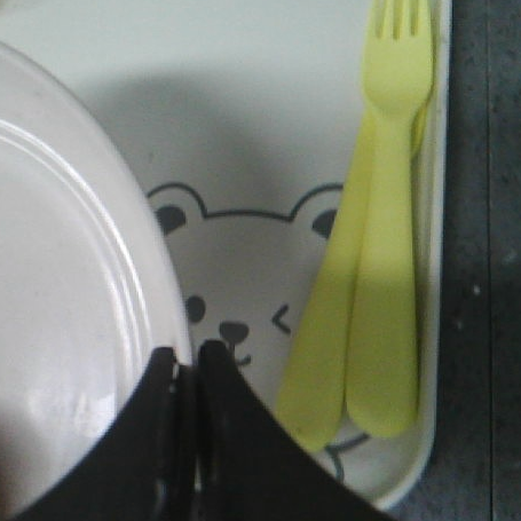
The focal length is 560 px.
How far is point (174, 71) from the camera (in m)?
0.255
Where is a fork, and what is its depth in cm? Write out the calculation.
Position in the image: (380, 383)
Edge pixels: (379, 435), (399, 13)
Size in the image = sqrt((399 - 379)^2 + (435 - 13)^2) = 422 px
Physical size ≈ 15.1 cm
Distance from the camera = focal length * physical size / size in the image = 560 * 15.1 / 422 = 20.0 cm
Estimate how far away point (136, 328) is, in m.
0.138
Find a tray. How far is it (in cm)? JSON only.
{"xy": [218, 77], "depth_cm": 24.5}
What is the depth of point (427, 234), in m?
0.188
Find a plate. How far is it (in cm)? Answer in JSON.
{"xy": [1, 298], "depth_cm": 15.5}
